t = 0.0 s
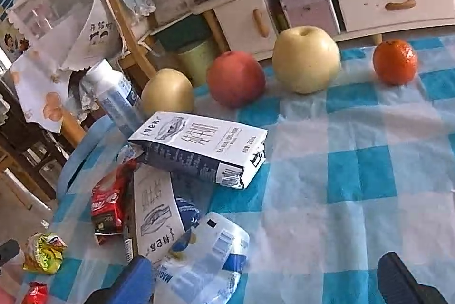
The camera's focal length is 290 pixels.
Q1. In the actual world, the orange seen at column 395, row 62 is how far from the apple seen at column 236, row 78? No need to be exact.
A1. It's about 18 centimeters.

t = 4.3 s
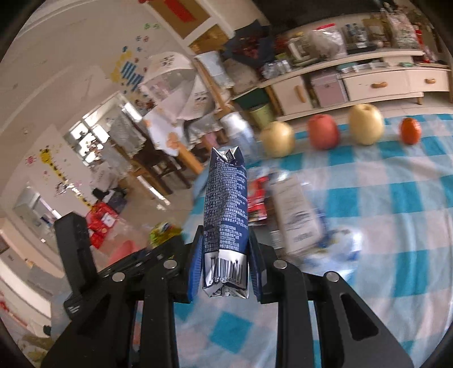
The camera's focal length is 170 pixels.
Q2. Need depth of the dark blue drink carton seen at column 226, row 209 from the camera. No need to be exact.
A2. Roughly 11 centimeters from the viewpoint.

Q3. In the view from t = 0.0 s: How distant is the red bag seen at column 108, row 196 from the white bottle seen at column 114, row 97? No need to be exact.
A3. 17 centimeters

